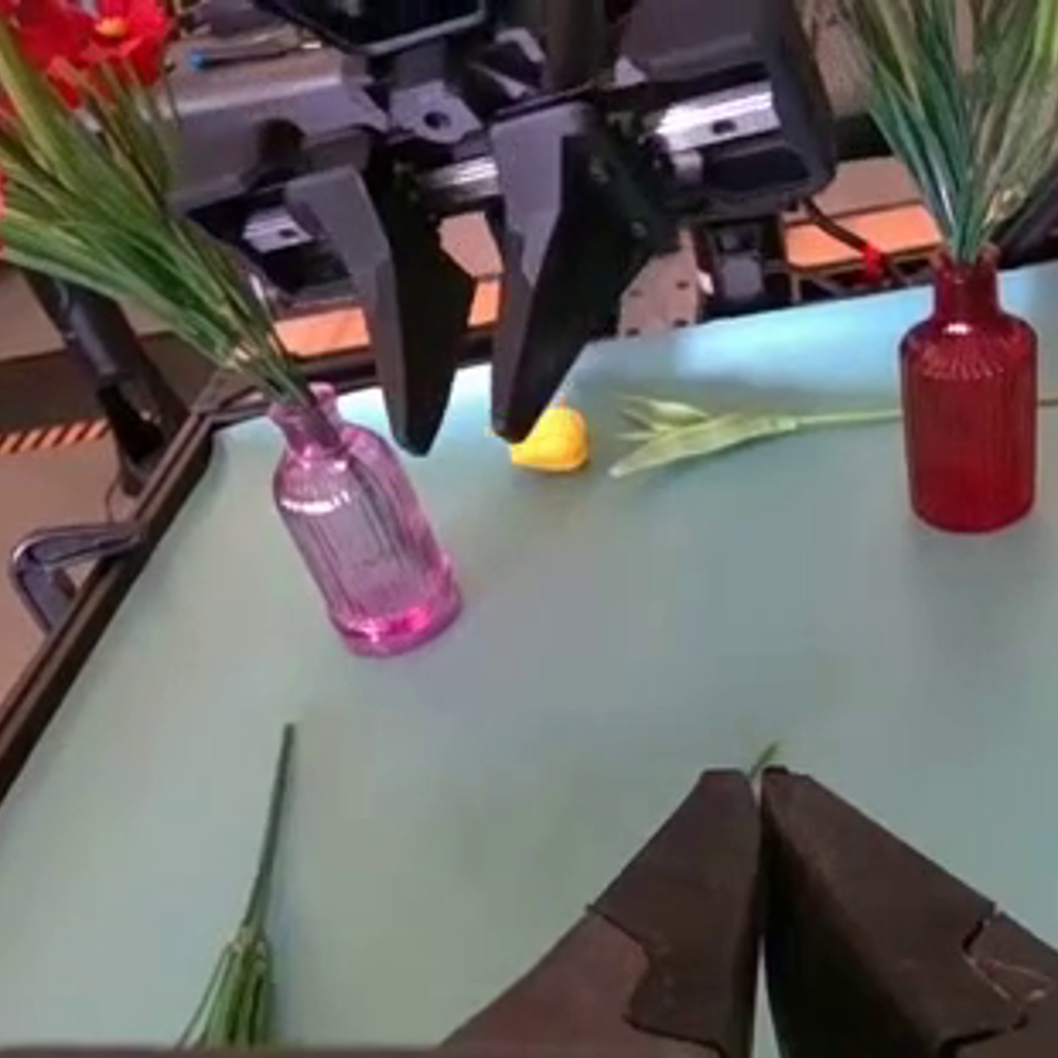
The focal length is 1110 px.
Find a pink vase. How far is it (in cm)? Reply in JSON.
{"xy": [366, 523], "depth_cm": 49.9}
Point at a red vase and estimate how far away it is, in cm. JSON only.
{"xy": [970, 404], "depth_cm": 47.5}
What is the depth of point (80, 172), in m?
0.368
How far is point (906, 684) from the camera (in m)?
0.452
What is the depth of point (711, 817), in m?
0.093
